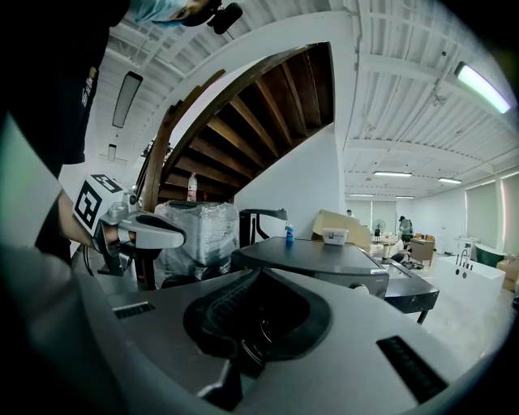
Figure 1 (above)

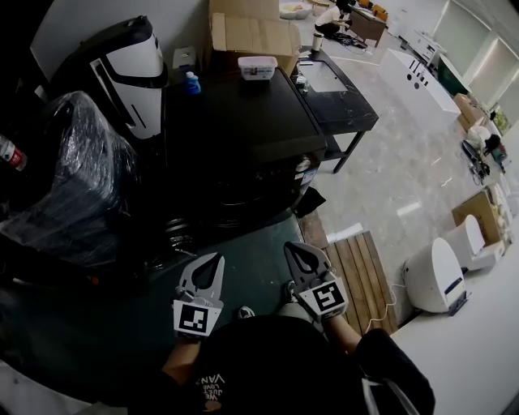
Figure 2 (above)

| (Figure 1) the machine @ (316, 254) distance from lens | 0.5 m |
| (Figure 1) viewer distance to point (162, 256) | 0.7 m |
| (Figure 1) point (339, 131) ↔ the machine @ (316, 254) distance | 2.0 m |
